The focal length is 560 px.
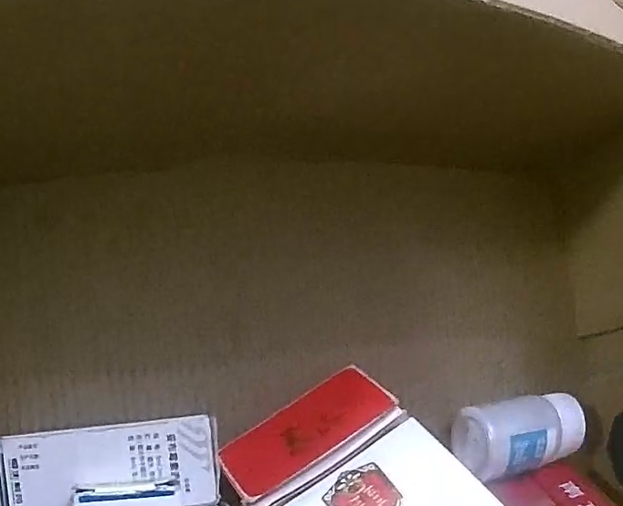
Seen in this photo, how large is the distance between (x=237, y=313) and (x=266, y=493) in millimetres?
63

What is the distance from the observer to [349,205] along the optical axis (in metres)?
0.210

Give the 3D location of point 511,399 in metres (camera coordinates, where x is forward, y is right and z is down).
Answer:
(0.197, 0.077, 0.050)

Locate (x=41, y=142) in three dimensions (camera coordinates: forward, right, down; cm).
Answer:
(15.7, -8.0, -3.7)

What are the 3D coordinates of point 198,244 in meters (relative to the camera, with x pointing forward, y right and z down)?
(0.188, -0.038, -0.003)

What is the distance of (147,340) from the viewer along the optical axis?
0.172m

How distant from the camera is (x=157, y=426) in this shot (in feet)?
0.481

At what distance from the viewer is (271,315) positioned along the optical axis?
0.613 feet

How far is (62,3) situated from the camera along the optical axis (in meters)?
0.106

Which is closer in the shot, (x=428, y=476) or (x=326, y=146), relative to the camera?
(x=428, y=476)

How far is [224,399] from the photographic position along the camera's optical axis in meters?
0.173

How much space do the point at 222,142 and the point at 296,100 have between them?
0.106 ft

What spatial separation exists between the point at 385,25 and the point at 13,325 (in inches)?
5.68

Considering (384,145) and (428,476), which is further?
(384,145)

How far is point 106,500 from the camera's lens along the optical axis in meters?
0.124

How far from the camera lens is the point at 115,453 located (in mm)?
140

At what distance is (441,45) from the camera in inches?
5.88

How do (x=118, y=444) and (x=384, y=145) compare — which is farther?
(x=384, y=145)

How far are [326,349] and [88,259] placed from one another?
8.6 centimetres

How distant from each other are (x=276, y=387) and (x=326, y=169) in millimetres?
84
